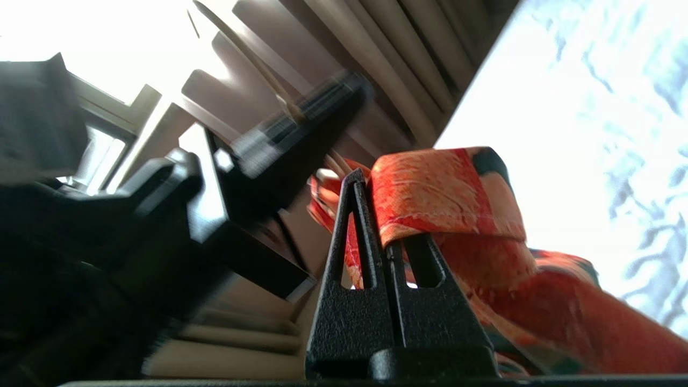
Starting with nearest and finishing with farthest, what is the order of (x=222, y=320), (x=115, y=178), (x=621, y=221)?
(x=621, y=221) < (x=115, y=178) < (x=222, y=320)

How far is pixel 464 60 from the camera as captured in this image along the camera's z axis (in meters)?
1.745

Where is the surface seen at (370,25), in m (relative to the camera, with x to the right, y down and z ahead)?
(0.107, -0.735, 1.480)

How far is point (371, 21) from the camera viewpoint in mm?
1488

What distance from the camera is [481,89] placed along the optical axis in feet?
3.234

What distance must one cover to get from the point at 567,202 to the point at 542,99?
0.948 feet

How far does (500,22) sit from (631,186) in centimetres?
149.4

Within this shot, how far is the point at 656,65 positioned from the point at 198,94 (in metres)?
1.423

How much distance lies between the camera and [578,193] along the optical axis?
2.362 feet

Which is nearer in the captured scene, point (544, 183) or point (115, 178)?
point (544, 183)

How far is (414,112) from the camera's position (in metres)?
1.726

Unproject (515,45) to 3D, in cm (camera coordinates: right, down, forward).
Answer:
(48.1, -43.0, 97.6)

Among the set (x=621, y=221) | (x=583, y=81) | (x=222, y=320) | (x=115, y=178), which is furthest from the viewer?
(x=222, y=320)

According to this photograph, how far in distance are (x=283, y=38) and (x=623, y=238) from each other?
4.552ft

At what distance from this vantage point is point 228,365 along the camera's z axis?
1379 millimetres

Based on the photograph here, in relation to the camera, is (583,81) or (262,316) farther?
(262,316)

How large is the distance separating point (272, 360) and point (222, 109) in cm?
113.1

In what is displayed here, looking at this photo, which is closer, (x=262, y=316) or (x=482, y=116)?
(x=482, y=116)

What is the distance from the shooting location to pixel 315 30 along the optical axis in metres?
1.539

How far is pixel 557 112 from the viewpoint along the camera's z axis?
819 mm

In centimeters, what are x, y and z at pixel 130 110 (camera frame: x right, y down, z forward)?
(-77.5, -31.1, 123.8)

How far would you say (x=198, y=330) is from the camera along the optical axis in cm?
132.8

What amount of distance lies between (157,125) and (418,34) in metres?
1.206
